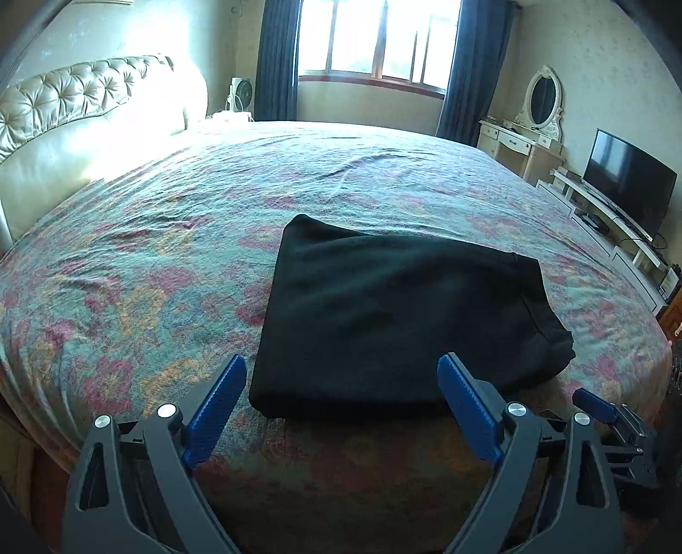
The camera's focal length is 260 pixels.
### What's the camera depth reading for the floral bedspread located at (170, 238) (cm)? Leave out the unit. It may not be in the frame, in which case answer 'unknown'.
35

